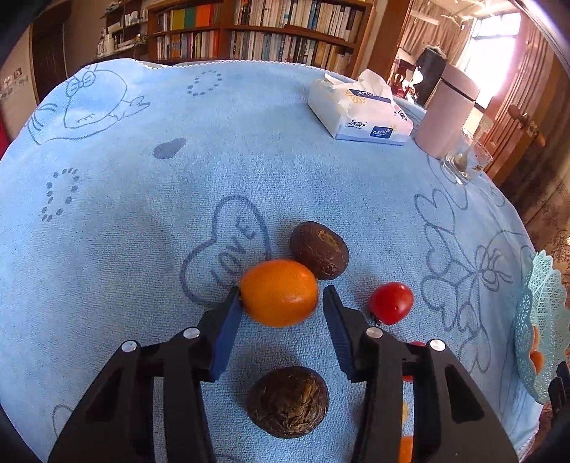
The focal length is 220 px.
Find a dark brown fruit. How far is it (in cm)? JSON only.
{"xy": [319, 255], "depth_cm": 12.0}
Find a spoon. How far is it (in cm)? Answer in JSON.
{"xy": [462, 160], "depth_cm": 24.4}
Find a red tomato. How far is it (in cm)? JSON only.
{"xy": [390, 302], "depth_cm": 11.3}
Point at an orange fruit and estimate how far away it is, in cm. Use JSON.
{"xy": [278, 292], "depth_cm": 10.2}
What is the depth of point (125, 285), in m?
0.109
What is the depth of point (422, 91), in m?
2.836
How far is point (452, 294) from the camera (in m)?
0.146
